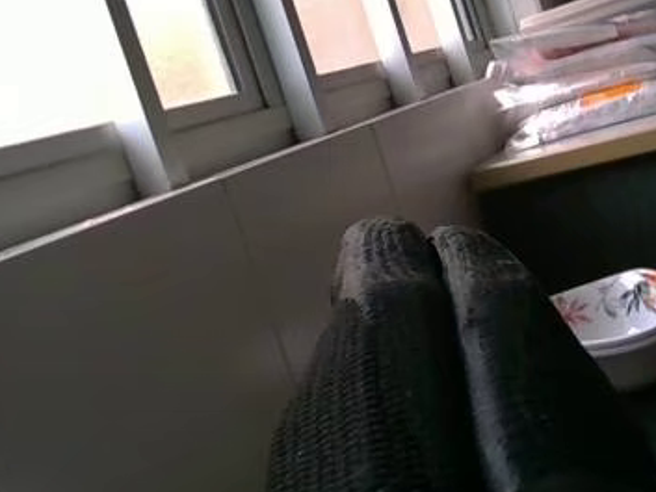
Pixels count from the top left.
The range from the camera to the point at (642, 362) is fifty-one centimetres.
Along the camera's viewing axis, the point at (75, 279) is thirty-seven centimetres out.
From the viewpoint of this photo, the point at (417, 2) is ninety-three centimetres away.
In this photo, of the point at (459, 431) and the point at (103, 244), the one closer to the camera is the point at (459, 431).
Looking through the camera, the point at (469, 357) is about seven centimetres away.
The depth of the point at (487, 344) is seven centimetres.
